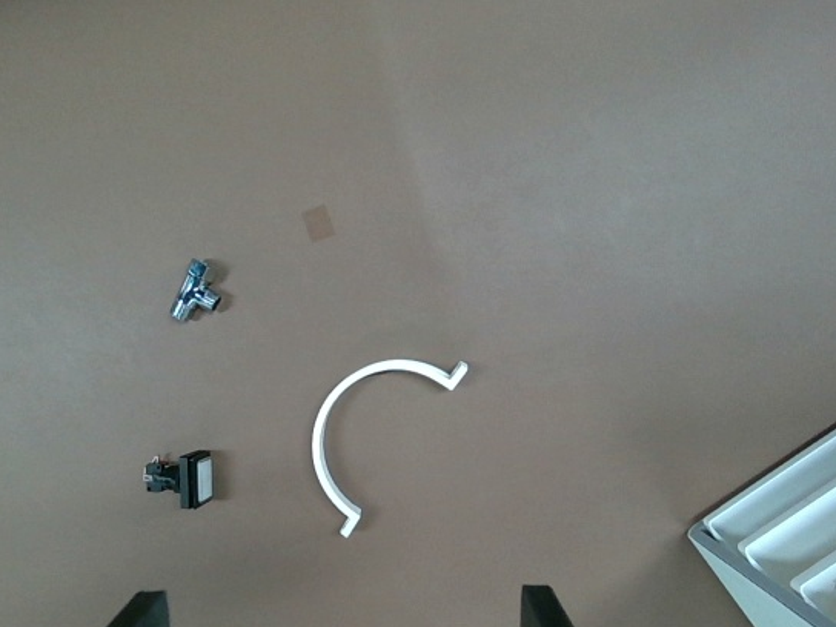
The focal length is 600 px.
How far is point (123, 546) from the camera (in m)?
0.589
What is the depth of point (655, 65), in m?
0.540
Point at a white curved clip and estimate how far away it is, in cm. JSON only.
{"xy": [397, 364], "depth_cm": 56.0}
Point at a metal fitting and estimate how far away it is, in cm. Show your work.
Pixel: (194, 295)
Edge pixels: (181, 287), (218, 302)
Apparent span = sqrt((218 - 181)**2 + (302 - 287)**2) = 40 px
True span ~ 3.7 cm
Depth = focal length * true span / apparent span = 600 * 3.7 / 40 = 55.5 cm
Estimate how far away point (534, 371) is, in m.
0.565
